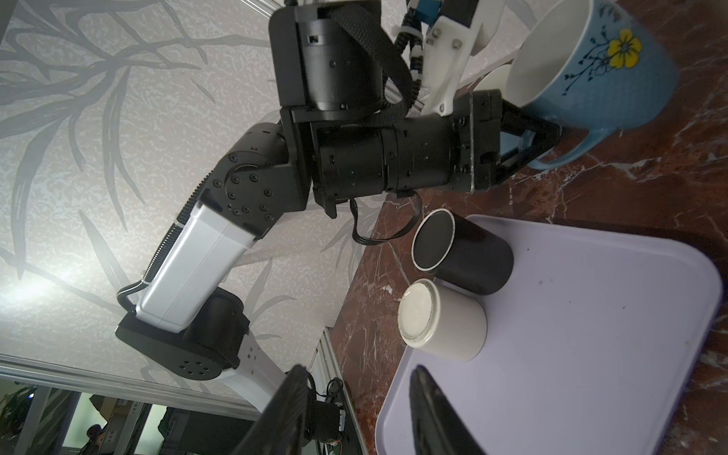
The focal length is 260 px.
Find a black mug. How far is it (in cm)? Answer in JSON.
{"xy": [458, 251], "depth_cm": 29.3}
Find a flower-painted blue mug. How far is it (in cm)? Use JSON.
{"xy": [592, 76], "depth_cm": 18.7}
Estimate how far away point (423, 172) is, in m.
0.202
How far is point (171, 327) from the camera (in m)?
0.278
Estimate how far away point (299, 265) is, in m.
0.801
